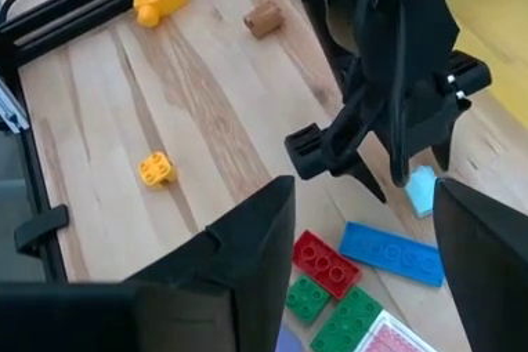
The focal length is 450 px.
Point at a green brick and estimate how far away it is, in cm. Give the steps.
Position in the image: (355, 314)
Edges: (331, 316), (361, 338)
Size in the image = √((361 - 331)² + (338 - 316)²) = 37 px
Real size ≈ 3.0 cm
Depth = focal length × real size / size in the image = 450 × 3.0 / 37 = 36.5 cm
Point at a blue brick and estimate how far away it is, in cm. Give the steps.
Position in the image: (393, 253)
Edges: (389, 269), (400, 237)
Size in the image = √((400 - 389)² + (269 - 237)²) = 34 px
Real size ≈ 3.1 cm
Depth = focal length × real size / size in the image = 450 × 3.1 / 34 = 41.0 cm
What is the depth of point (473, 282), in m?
0.084
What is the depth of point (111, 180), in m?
0.506
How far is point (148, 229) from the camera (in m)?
0.470
